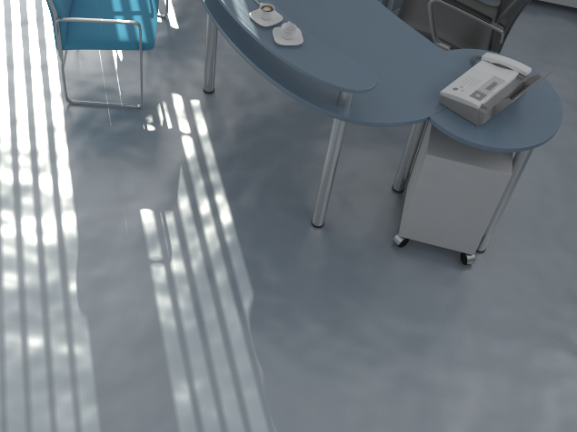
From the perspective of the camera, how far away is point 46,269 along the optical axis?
3.46 metres

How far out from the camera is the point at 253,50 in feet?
11.1

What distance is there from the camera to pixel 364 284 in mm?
3610

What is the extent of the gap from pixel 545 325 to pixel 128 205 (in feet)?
6.39

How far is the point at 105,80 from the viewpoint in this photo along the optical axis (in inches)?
169

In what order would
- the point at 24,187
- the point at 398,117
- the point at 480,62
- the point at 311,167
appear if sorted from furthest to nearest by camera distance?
the point at 311,167 > the point at 24,187 > the point at 480,62 > the point at 398,117

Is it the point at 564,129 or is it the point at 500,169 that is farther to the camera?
the point at 564,129

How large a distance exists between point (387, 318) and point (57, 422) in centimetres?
142

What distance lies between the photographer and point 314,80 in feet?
10.2

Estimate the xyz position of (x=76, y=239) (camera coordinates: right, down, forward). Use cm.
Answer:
(-95, 10, 358)

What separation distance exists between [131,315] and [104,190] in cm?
72

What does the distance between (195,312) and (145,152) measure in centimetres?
98

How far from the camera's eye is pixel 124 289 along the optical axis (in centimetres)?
344

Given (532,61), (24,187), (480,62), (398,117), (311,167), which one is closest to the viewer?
(398,117)

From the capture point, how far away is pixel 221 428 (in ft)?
10.1

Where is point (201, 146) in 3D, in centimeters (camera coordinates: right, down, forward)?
(-44, -35, 405)

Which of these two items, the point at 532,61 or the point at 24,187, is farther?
the point at 532,61

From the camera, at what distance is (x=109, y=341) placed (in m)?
3.27

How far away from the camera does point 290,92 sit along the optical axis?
128 inches

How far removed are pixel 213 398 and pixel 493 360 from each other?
119cm

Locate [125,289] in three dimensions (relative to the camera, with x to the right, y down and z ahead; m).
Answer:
(-0.70, 0.32, 3.44)

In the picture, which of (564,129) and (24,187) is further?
(564,129)

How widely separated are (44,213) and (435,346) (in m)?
1.84
